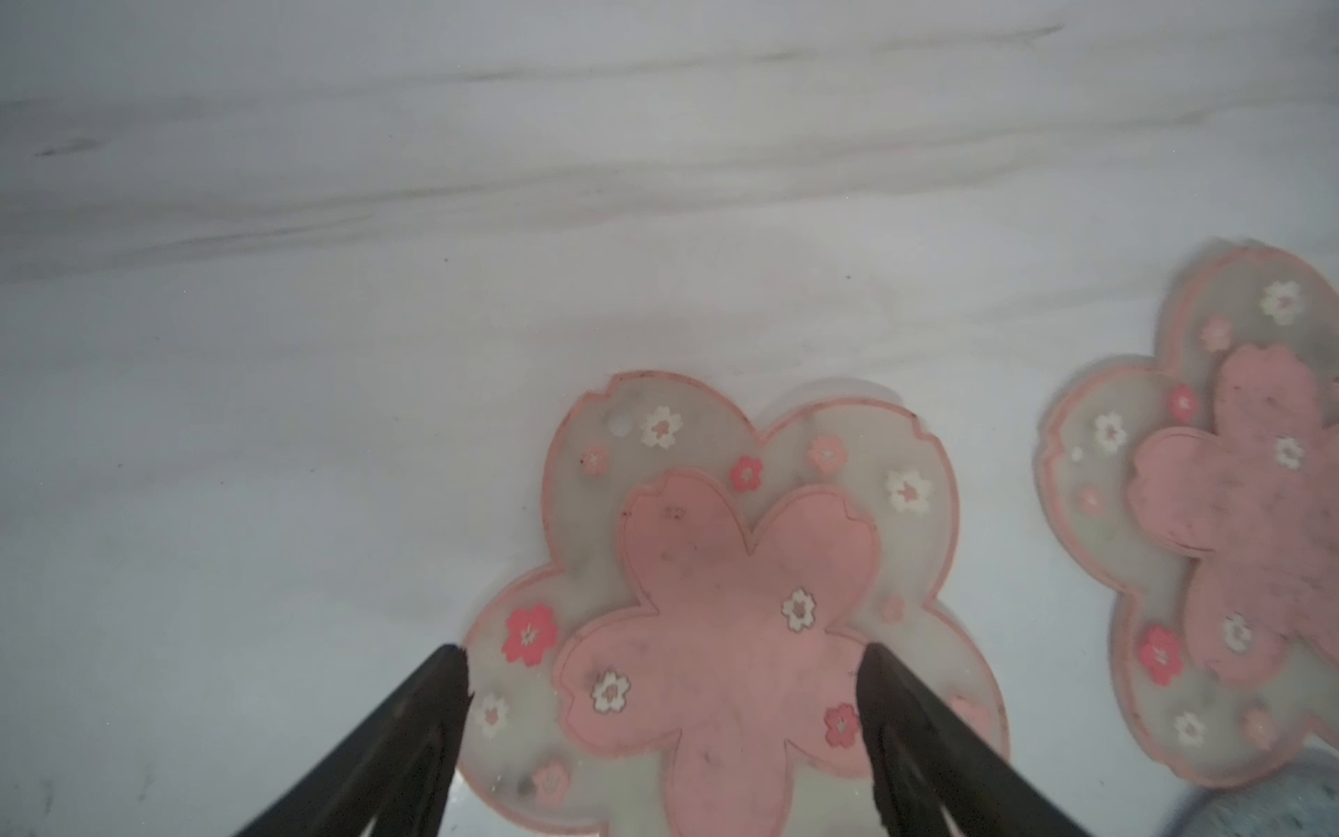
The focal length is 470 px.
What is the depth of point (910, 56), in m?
0.15
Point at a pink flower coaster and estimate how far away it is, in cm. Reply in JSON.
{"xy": [746, 550], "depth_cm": 13.5}
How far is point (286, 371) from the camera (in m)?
0.13
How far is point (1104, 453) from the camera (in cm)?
14.5
